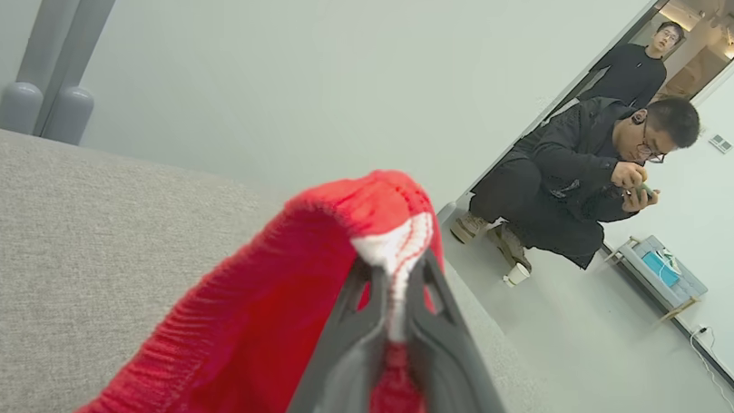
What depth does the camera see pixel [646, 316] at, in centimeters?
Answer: ~309.0 centimeters.
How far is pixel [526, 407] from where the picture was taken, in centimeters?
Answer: ~42.3 centimeters.
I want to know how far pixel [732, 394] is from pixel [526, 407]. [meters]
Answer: ~3.549 meters.
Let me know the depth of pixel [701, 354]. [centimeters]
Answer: ~307.7 centimeters.
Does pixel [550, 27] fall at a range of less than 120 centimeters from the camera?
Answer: Yes.
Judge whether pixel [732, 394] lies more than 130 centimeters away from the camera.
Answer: Yes.
